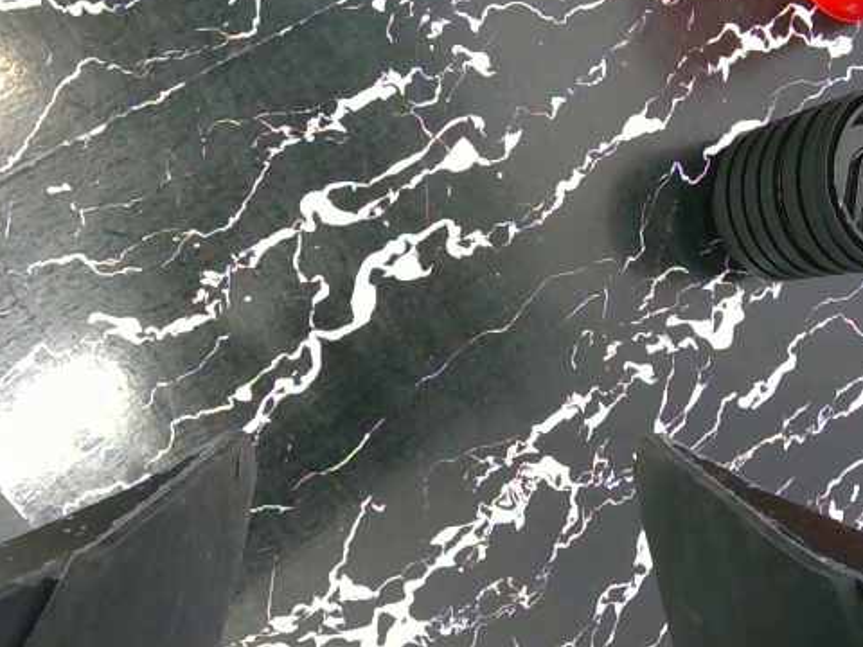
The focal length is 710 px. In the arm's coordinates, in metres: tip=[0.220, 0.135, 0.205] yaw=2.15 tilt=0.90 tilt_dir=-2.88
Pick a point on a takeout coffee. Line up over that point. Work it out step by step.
Takeout coffee: at (840, 180)
Spot straight below the gripper: (296, 383)
Gap right in the image ≈ 0.245 m
Gap up in the image ≈ 0.095 m
Image right, in the arm's axes = (cos(yaw), sin(yaw)) = (cos(2.15), sin(2.15)) = (-0.547, 0.837)
Image up, in the arm's axes = (-sin(yaw), cos(yaw)) = (-0.837, -0.547)
Move = gap right × image right + gap up × image up = 0.245 × (-0.547, 0.837) + 0.095 × (-0.837, -0.547) = (-0.214, 0.153) m
Target = tip + move = (0.220, 0.135) + (-0.214, 0.153) = (0.006, 0.288) m
Distance to move = √((-0.214)² + 0.153²) = 0.263 m
Lined up before moving (within 0.02 m)? 0.263 ≥ 0.02, so no
